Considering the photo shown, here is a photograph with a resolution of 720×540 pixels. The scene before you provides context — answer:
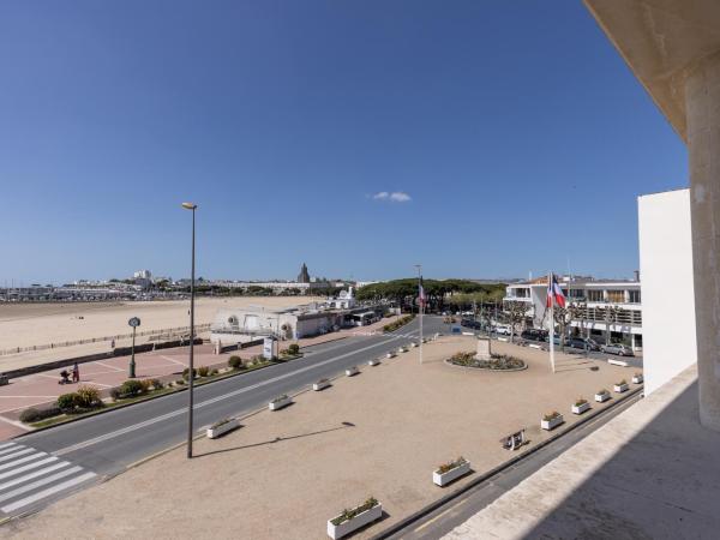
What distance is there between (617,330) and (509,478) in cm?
4061

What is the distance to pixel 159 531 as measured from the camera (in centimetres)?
1112

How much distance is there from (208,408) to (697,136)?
992 inches

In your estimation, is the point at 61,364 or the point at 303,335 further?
the point at 303,335

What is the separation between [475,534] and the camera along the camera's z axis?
343cm

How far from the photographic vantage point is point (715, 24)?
516 cm

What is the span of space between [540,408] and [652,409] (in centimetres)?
1710

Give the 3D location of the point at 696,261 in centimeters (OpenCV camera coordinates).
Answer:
(523, -14, 598)

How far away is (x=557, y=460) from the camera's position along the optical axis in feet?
15.3

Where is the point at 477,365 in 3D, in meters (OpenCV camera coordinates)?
(9.81, 8.00, 32.25)

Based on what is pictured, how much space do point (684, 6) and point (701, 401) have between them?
5.69m

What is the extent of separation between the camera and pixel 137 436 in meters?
19.2

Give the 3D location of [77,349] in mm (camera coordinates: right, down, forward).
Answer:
(-33596, 9487, 45719)

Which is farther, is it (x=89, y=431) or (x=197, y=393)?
(x=197, y=393)

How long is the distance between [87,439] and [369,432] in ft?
45.4

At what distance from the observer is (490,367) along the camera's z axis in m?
31.7

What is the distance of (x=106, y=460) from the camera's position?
1639 cm

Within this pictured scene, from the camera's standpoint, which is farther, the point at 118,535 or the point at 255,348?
the point at 255,348

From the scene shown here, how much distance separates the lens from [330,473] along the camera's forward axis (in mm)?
14422

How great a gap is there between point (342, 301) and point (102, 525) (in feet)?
218

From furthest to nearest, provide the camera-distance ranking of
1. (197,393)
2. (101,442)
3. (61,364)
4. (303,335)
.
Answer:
(303,335)
(61,364)
(197,393)
(101,442)

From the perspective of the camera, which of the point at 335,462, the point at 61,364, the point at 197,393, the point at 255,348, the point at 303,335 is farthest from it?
the point at 303,335

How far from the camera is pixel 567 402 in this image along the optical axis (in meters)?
23.1
